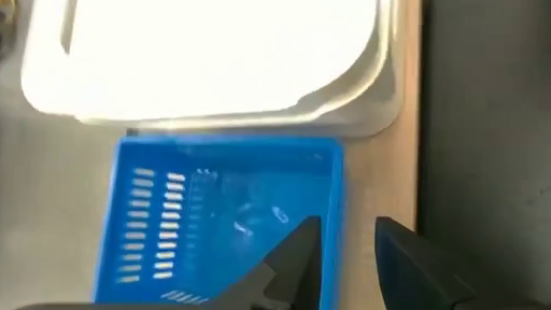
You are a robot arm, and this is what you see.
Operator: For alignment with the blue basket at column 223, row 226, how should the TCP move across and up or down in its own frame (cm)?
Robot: Left 7.6 centimeters; down 6.4 centimeters.
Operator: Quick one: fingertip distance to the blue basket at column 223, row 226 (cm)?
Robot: ~15.2 centimeters.
